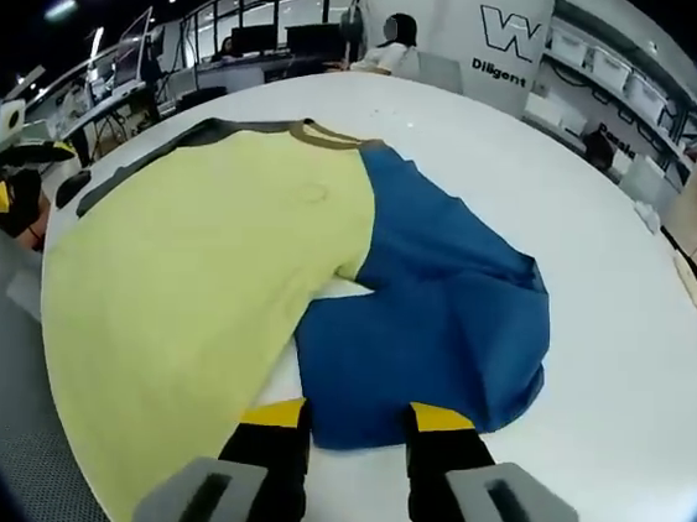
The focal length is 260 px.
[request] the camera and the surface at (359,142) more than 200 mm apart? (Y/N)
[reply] Y
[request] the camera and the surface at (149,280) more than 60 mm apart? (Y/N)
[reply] Y
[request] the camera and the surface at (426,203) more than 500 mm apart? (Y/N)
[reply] N
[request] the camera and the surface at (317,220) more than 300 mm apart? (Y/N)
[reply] N
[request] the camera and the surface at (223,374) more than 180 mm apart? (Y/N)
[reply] N
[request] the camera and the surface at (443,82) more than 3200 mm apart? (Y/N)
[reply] N
